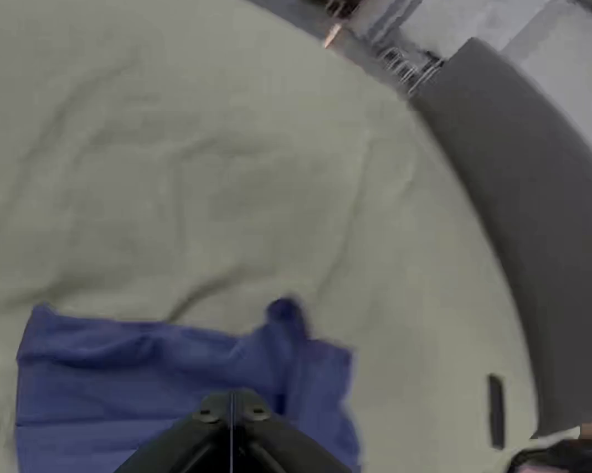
What's the as-the-crow-flies distance from the shirt @ column 133, row 392 to the point at column 359, row 25?
(a) 7.231 m
(b) 12.686 m
(a)
What's the as-the-crow-flies distance from the point at column 431, row 363 to the point at column 309, row 92?
(a) 0.327 m
(b) 0.180 m
(c) 0.594 m
(c)
What's the as-the-crow-flies distance from the point at column 198, row 188 to the point at column 341, row 154?
(a) 0.153 m
(b) 0.070 m
(c) 0.730 m
(d) 0.334 m
(d)
What's the as-the-crow-flies distance from the point at column 320, row 15 to the point at column 395, row 75?
(a) 1.887 m
(b) 1.294 m
(a)
0.2 m: is the shirt @ column 133, row 392 farther than that from the camera?
(a) Yes
(b) No
(b)
